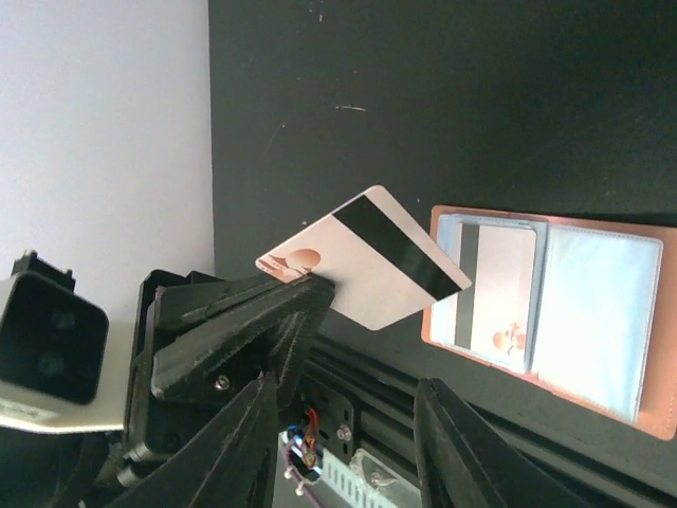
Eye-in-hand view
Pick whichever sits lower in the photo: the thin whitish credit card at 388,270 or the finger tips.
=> The finger tips
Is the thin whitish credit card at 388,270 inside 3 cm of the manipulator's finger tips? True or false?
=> False
